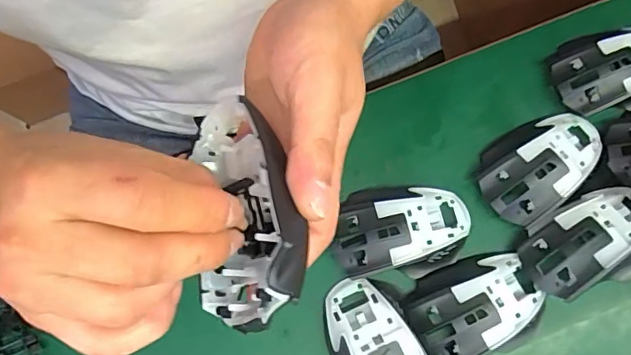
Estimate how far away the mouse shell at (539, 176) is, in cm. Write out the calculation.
Edges: (485, 200), (595, 127)
Physical span ~ 11.3 cm
Apparent span = sqrt((595 - 485)**2 + (200 - 127)**2) = 132 px
Focal length ~ 520 px
Distance = focal length * physical span / apparent span = 520 * 11.3 / 132 = 44.5 cm
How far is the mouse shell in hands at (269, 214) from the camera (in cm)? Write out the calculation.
Edges: (242, 95), (260, 331)
Physical span ~ 11.8 cm
Apparent span = sqrt((260 - 242)**2 + (331 - 95)**2) = 237 px
Distance = focal length * physical span / apparent span = 520 * 11.8 / 237 = 25.9 cm
